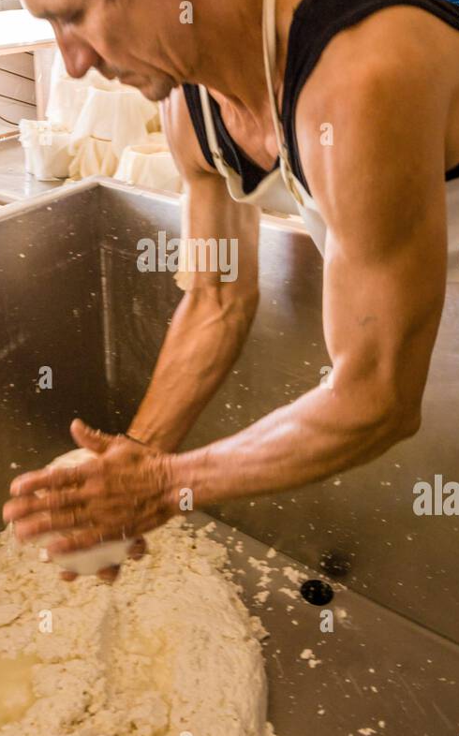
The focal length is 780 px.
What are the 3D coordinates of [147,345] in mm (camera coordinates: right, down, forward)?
(-171, -47, 1615)

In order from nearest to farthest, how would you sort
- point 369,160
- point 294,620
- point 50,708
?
1. point 369,160
2. point 50,708
3. point 294,620

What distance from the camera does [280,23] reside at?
31.6 inches

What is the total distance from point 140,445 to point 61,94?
1247 mm

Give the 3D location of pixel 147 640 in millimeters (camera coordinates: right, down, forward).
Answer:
(-130, 424, 1259)

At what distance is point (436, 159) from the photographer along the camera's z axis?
0.76m

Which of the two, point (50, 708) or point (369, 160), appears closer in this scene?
point (369, 160)

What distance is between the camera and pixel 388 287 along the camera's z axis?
750 millimetres

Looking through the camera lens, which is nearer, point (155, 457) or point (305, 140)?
point (305, 140)

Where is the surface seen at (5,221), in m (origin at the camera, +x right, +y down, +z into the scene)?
(-0.41, -0.27, 1.40)

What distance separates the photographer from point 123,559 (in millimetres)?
1041

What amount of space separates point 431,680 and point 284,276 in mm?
695

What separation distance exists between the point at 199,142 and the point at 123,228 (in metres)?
0.57

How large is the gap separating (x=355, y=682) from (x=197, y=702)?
291mm

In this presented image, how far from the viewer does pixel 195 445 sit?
1.61 meters

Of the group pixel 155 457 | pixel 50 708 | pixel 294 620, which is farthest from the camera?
pixel 294 620

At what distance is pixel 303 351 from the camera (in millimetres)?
1384

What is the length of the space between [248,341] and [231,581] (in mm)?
433

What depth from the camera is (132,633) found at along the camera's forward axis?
4.16 feet

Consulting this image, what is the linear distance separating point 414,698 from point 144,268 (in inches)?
34.9

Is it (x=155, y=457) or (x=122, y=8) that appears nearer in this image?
(x=122, y=8)

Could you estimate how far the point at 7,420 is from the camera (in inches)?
58.1

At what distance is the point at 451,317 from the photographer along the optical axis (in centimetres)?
119
